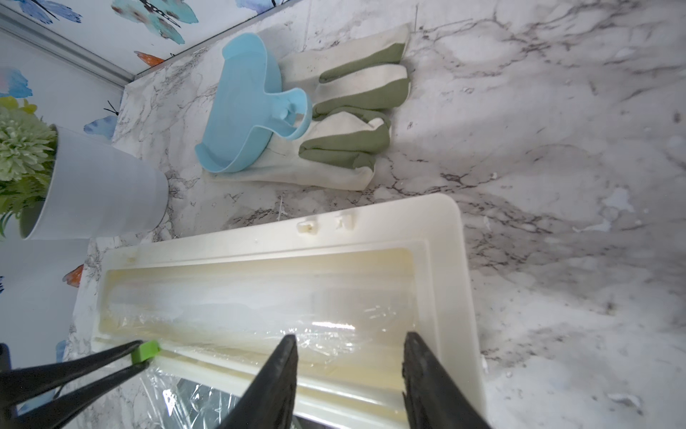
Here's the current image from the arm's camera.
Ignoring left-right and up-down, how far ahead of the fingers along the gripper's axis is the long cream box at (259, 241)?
4.7 cm.
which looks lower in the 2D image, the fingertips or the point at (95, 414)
The point at (95, 414).
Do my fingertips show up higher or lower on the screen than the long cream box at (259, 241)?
Lower.
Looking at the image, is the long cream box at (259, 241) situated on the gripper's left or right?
Left.
